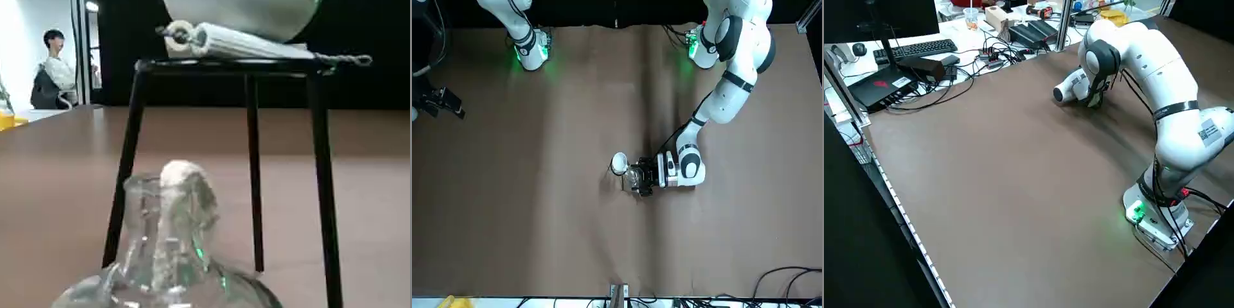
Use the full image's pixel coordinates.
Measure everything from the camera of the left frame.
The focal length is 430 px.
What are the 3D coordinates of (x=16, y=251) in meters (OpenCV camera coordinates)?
(-0.131, 0.068, 0.289)

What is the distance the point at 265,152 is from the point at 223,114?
0.543m

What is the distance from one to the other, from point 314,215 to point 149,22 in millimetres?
1082

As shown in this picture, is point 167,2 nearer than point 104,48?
Yes

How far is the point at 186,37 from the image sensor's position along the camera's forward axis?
145 millimetres

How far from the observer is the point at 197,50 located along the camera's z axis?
0.471ft

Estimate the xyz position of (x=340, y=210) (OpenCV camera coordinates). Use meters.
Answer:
(0.123, 0.052, 0.385)

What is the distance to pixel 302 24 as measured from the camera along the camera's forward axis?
16.7cm

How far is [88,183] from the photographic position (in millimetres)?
461

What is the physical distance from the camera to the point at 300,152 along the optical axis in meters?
0.642

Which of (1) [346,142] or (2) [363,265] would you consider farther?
(1) [346,142]

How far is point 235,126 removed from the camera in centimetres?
92.5

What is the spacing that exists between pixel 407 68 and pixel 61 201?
1.221 m

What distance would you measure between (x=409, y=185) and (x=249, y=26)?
0.391 meters

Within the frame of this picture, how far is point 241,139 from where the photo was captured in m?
0.763

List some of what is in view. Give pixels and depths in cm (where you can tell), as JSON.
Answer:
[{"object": "person", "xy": [54, 70]}, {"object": "black wire tripod", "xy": [252, 168]}, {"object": "white clay triangle", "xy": [232, 42], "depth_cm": 14.4}]

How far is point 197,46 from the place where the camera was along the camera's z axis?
0.144 meters

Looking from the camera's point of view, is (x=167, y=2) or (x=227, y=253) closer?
(x=167, y=2)
